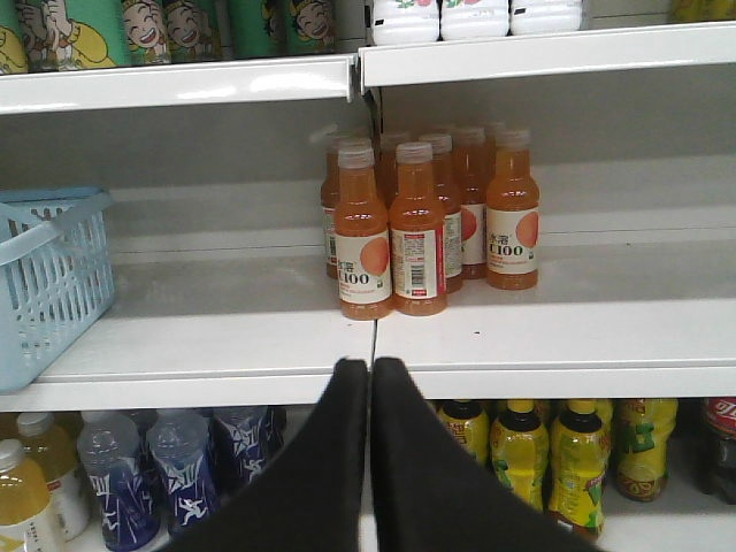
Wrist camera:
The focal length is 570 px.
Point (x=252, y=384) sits 0.57 metres from the camera.
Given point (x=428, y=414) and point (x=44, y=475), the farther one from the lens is point (x=44, y=475).
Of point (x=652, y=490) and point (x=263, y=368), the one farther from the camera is point (x=652, y=490).
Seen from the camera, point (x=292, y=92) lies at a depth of 0.47 metres.
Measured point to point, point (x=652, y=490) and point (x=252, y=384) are 0.55 metres apart.
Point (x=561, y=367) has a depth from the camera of 0.54 metres.
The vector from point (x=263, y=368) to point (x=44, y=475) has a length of 0.35 metres.
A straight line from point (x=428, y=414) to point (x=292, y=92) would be 0.41 metres long.
